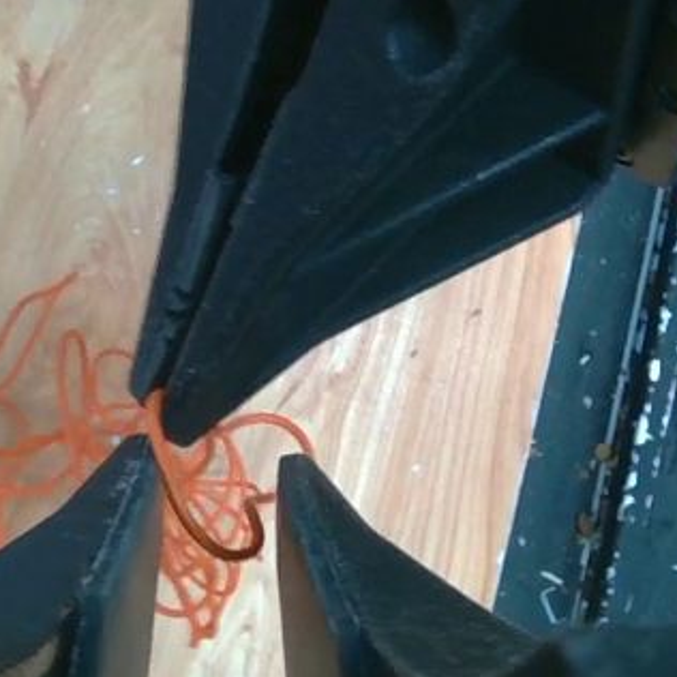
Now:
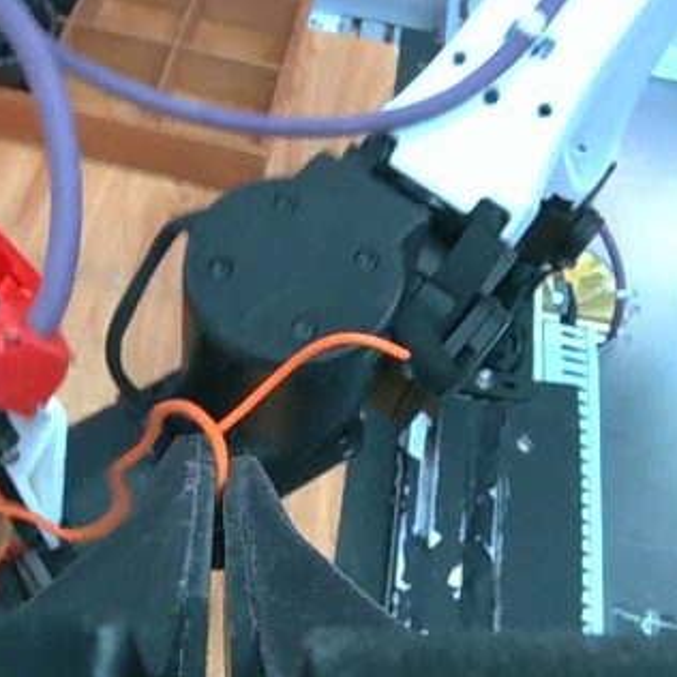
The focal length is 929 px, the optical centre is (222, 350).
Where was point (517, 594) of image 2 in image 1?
out of view
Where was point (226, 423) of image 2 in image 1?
moved
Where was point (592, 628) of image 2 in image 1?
out of view
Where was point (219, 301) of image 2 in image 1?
moved
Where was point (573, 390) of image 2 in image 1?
out of view
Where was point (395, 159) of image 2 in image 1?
out of view
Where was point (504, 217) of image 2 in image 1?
out of view
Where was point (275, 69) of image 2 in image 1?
out of view
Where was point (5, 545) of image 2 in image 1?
out of view
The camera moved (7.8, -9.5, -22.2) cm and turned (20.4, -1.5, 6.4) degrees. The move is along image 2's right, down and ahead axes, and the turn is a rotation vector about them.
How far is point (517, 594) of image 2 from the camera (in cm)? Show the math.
Same point in image 1: out of view, so can't triangulate
Estimated depth ≈ 56.6 cm
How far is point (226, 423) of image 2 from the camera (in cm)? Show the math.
Same point in image 1: it moved, so can't triangulate
Estimated depth ≈ 24.5 cm
